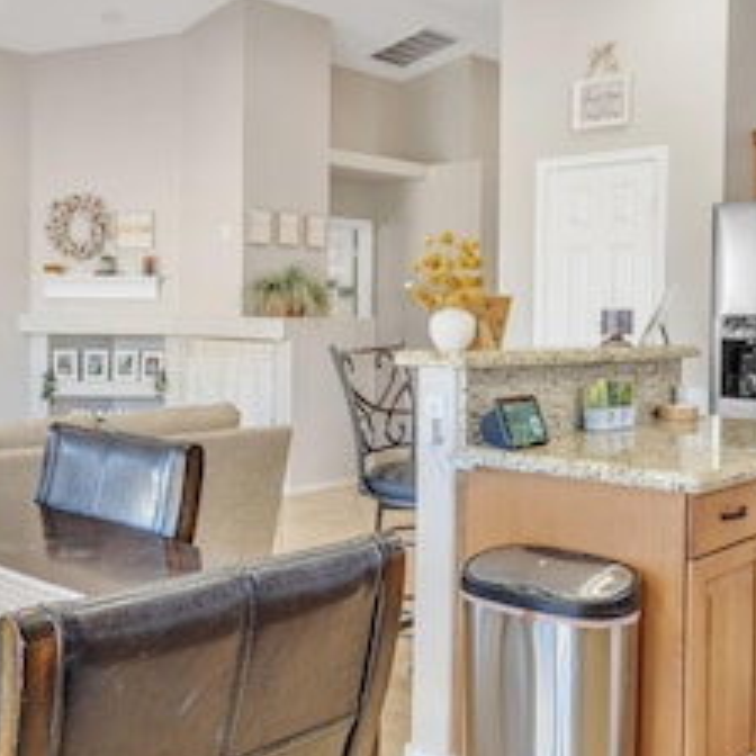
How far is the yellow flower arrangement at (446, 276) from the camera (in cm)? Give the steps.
Opposite edges: (445, 230), (445, 308)
Real size ≈ 22.2 cm
Apparent size = 308 - 230 = 78 px
Focal length ≈ 1000 px
Distance from the camera = focal length · real size / apparent size = 1000 · 22.2 / 78 = 284.6 cm
